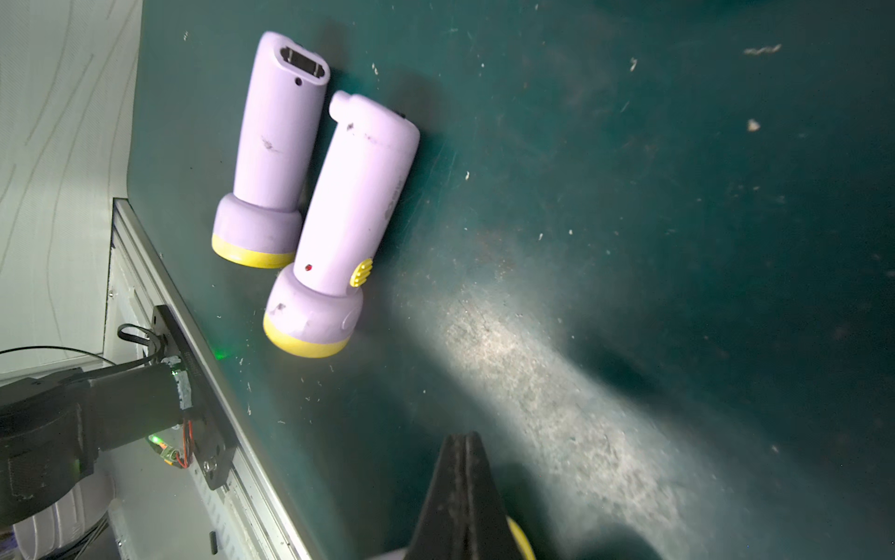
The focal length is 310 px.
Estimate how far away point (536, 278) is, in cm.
13.2
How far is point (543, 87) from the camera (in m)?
0.13
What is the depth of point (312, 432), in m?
0.23
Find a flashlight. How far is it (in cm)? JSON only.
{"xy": [315, 302], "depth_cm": 15.6}
